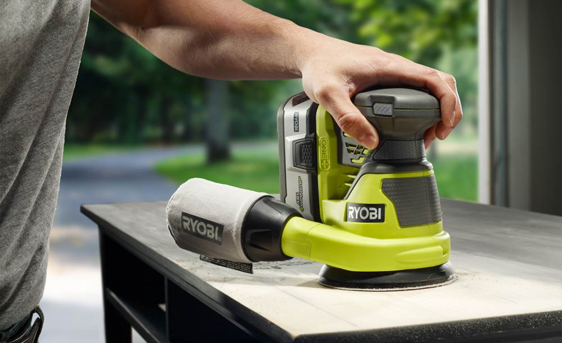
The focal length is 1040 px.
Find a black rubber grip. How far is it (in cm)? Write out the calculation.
Location: (414, 200)
Opposite edges: (384, 179), (441, 218)
Apparent size = sqrt((441 - 384)^2 + (218 - 179)^2) = 69 px
Actual size ≈ 6.2 cm
Depth = focal length * actual size / apparent size = 1040 * 6.2 / 69 = 93.4 cm
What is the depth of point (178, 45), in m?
1.117
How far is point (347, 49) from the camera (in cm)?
96.1
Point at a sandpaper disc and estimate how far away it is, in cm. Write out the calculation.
Location: (386, 279)
Opposite edges: (318, 280), (455, 276)
Apparent size = sqrt((455 - 318)^2 + (280 - 276)^2) = 137 px
Actual size ≈ 12.3 cm
Depth = focal length * actual size / apparent size = 1040 * 12.3 / 137 = 93.4 cm
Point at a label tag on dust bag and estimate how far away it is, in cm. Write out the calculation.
Location: (228, 264)
Opposite edges: (199, 257), (253, 269)
Apparent size = sqrt((253 - 199)^2 + (269 - 257)^2) = 55 px
Actual size ≈ 5.3 cm
Depth = focal length * actual size / apparent size = 1040 * 5.3 / 55 = 100.2 cm
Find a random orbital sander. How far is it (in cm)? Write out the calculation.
Location: (333, 201)
Opposite edges: (169, 228), (436, 185)
Apparent size = sqrt((436 - 169)^2 + (228 - 185)^2) = 270 px
Actual size ≈ 24.9 cm
Depth = focal length * actual size / apparent size = 1040 * 24.9 / 270 = 95.9 cm
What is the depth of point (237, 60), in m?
1.084
